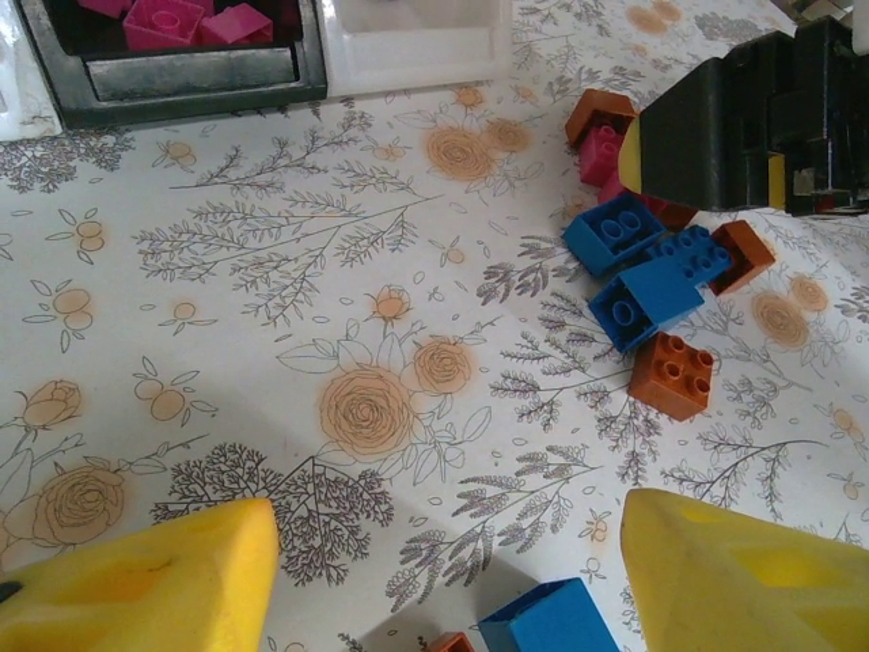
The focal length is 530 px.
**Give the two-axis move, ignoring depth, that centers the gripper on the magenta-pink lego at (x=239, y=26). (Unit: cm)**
left: 10.6, then up: 9.3

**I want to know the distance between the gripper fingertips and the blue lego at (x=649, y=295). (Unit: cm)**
19.8

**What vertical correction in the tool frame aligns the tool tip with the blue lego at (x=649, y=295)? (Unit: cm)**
down: 2.7

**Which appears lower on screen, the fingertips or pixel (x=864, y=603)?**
pixel (x=864, y=603)

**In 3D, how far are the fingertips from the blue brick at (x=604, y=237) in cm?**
22.7

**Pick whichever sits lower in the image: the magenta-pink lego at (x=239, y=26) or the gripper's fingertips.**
the gripper's fingertips

